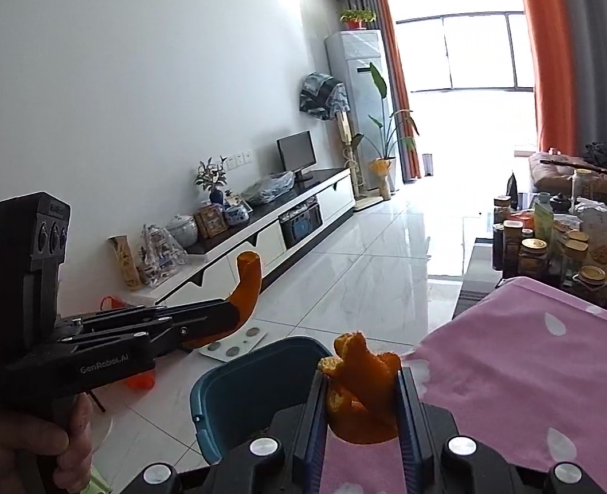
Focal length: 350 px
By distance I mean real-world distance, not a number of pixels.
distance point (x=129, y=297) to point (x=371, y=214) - 7.1ft
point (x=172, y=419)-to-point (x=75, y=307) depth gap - 0.7ft
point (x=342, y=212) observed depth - 9.8ft
